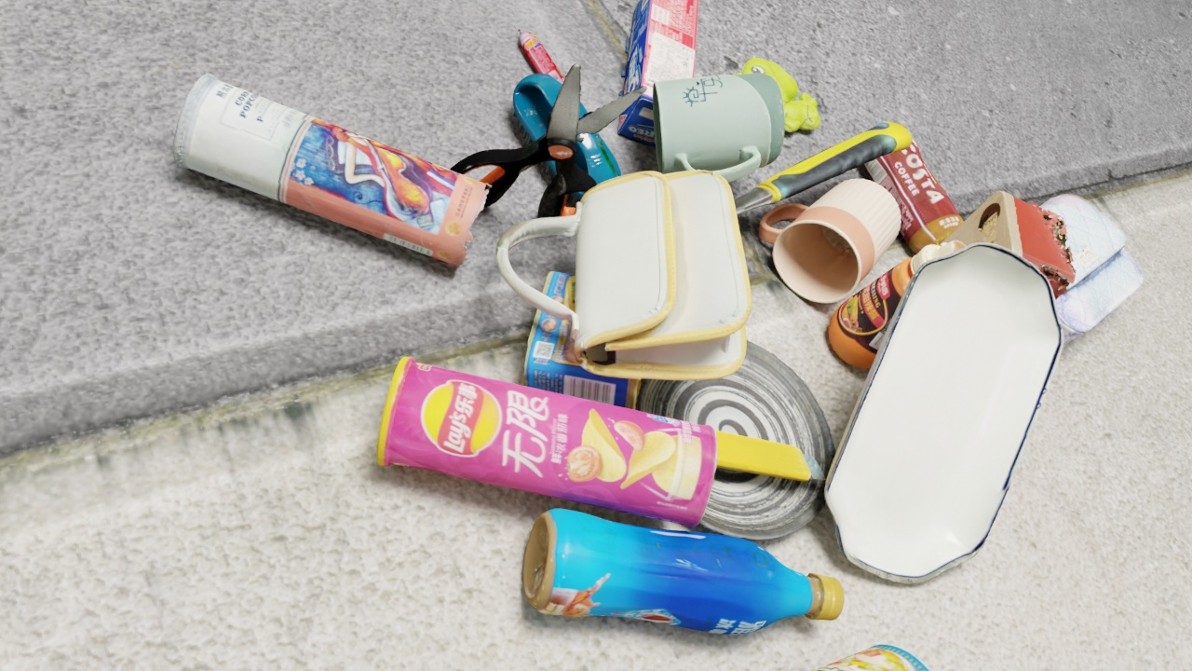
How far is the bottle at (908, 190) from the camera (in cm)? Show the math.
Opposite edges: (891, 152), (941, 241)
Physical span across the view ≈ 10.7 cm
Apparent span = √((941 − 891)² + (241 − 152)²) = 102 px
Focal length ≈ 850 px
Distance from the camera = focal length × physical span ÷ apparent span = 850 × 10.7 ÷ 102 = 89.2 cm
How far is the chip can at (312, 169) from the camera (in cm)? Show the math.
Opposite edges: (179, 114), (473, 223)
Physical span across the view ≈ 23.3 cm
Apparent span = √((473 − 179)² + (223 − 114)²) = 314 px
Distance from the camera = focal length × physical span ÷ apparent span = 850 × 23.3 ÷ 314 = 63.1 cm
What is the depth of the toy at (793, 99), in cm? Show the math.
Opposite edges: (755, 57), (811, 130)
Physical span across the view ≈ 10.0 cm
Apparent span = √((811 − 755)² + (130 − 57)²) = 92 px
Distance from the camera = focal length × physical span ÷ apparent span = 850 × 10.0 ÷ 92 = 92.4 cm
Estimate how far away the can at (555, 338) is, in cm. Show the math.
Opposite edges: (525, 356), (640, 381)
Physical span across the view ≈ 8.7 cm
Apparent span = √((640 − 525)² + (381 − 356)²) = 118 px
Distance from the camera = focal length × physical span ÷ apparent span = 850 × 8.7 ÷ 118 = 62.7 cm
